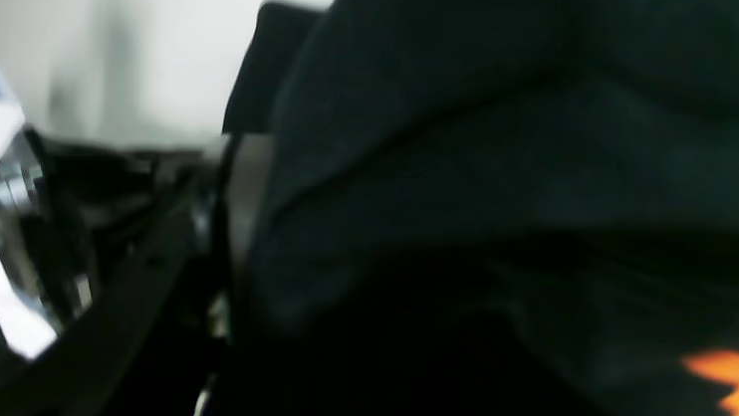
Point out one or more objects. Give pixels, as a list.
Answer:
- T-shirt (544,115)

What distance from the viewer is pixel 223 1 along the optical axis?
0.297 metres

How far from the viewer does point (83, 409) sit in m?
0.052

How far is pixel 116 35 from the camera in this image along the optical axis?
1.049 ft

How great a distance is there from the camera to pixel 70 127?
32.4cm
